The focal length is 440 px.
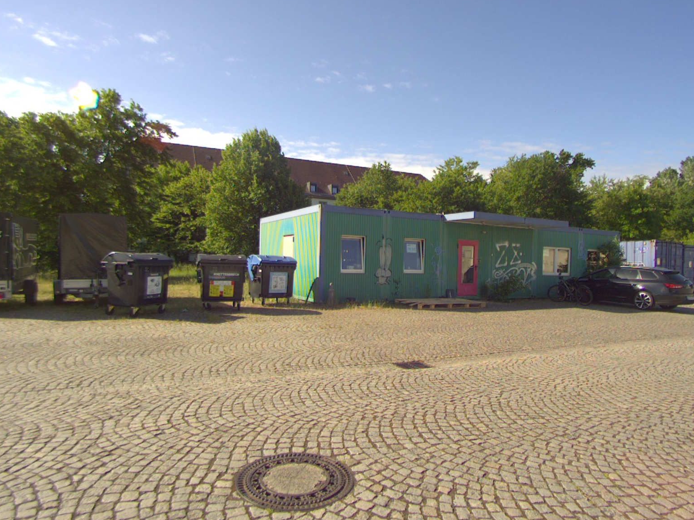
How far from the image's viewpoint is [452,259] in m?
16.4

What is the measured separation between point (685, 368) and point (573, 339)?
2.62 m

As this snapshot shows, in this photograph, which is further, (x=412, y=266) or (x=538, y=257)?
(x=538, y=257)

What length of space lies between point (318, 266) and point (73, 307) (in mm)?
6534

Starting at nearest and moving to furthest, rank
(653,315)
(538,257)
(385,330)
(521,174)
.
(385,330) < (653,315) < (538,257) < (521,174)

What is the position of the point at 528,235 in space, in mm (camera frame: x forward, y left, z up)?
(18415, -7510, 970)

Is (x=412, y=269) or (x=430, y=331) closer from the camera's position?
(x=430, y=331)

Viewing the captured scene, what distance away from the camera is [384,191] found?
2429 inches

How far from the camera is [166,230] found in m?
55.5

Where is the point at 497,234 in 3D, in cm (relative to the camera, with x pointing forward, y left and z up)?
(1755, -594, 96)

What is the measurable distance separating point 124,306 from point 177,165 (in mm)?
49676

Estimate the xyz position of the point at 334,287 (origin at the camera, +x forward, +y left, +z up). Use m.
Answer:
(14.04, 0.40, -0.85)

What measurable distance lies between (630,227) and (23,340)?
6143cm

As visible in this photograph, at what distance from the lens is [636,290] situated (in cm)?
1537

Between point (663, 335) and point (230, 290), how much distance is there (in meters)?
10.2

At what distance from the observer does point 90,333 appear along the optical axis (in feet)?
24.6

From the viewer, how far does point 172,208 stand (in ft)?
180

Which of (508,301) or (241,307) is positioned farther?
(508,301)

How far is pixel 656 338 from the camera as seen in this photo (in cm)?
908

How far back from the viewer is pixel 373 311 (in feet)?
37.2

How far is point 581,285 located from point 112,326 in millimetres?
14618

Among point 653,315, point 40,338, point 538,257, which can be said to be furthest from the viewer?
point 538,257

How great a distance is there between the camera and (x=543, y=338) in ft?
28.6
